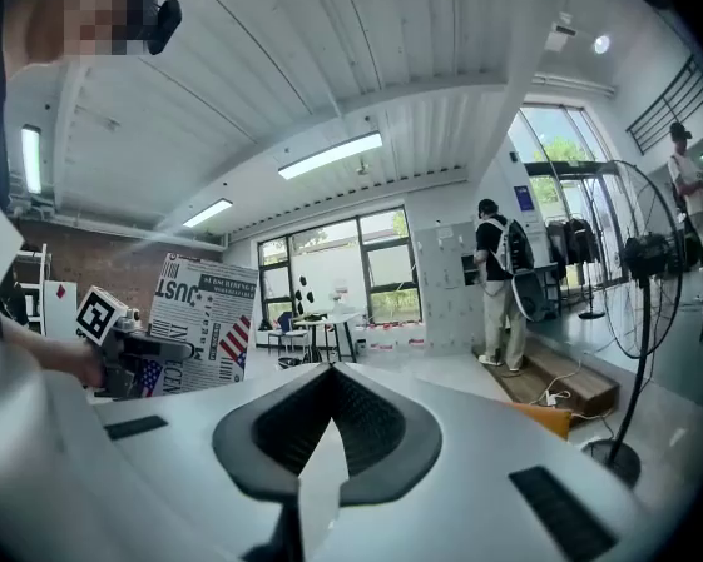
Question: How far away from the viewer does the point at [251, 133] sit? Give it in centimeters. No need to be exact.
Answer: 160 centimeters, roughly.

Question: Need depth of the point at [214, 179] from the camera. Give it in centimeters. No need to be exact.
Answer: 199 centimeters from the camera.

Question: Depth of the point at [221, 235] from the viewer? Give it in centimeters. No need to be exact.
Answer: It's 434 centimeters away.

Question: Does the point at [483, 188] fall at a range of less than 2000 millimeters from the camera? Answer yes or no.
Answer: No

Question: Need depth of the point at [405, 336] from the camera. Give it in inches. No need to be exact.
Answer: 116 inches from the camera.

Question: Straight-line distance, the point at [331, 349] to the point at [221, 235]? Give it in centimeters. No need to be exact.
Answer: 411 centimeters or so.

